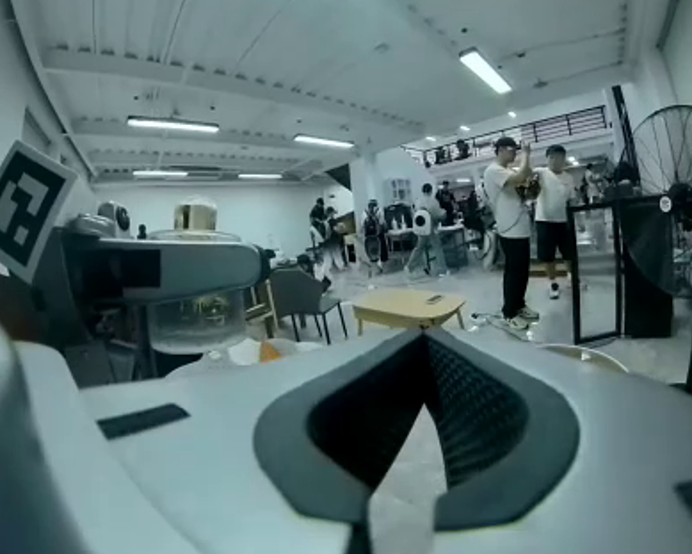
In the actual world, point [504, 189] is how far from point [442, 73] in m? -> 2.02 meters
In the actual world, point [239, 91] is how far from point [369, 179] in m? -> 3.15 meters
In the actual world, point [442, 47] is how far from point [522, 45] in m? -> 1.07 meters
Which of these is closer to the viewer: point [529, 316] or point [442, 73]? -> Point [529, 316]
